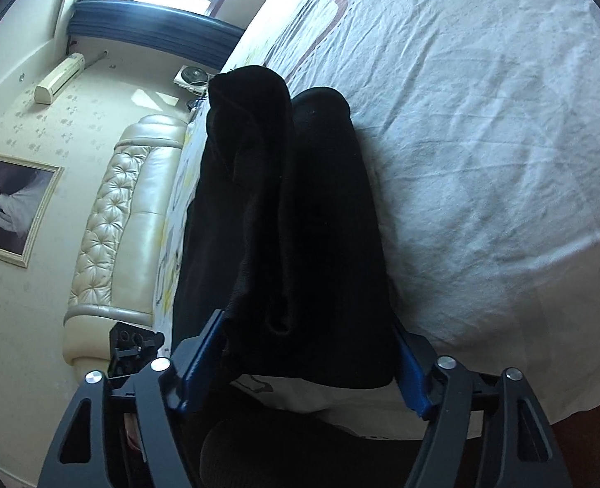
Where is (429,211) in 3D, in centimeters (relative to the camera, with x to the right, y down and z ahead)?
(5.4, -1.4, 9.6)

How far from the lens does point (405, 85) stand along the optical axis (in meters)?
0.115

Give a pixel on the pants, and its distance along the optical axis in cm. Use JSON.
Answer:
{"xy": [301, 218], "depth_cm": 11.0}

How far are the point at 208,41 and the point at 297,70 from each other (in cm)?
308.7

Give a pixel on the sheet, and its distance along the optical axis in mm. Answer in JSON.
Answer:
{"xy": [487, 136], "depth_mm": 74}

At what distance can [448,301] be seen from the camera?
0.273 ft

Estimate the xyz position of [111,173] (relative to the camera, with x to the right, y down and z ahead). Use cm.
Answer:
(-135.9, -51.3, 140.3)

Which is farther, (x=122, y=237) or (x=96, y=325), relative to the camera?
(x=122, y=237)

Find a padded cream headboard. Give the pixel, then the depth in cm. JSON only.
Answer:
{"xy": [108, 228], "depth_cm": 123.7}

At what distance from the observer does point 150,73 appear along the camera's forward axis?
2.168 metres

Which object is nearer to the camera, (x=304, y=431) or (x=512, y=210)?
(x=512, y=210)

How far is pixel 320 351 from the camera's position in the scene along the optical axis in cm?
9.3

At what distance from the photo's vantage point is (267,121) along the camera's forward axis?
0.122m

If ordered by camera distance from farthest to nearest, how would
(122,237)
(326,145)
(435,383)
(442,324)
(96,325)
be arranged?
(122,237) → (96,325) → (326,145) → (442,324) → (435,383)

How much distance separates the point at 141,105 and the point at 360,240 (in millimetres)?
2987

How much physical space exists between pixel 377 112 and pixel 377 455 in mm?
284

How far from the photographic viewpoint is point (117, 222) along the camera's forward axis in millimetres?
1276

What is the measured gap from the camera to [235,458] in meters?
0.157

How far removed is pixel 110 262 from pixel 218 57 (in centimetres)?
267.1

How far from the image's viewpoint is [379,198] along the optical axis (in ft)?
0.398
